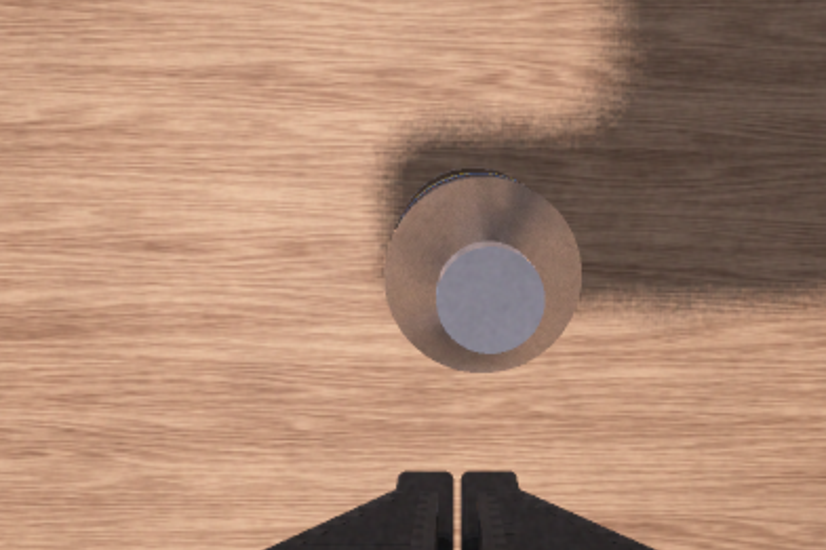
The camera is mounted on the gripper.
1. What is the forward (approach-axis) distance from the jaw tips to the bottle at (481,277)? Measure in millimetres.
114 mm along the approach axis.
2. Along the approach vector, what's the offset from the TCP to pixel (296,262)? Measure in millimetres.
Looks like 250 mm.
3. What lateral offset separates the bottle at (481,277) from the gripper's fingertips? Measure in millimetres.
Approximately 7 mm right.
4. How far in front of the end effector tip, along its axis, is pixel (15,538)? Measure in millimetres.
Looks like 250 mm.
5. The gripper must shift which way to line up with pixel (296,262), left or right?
Should be left.
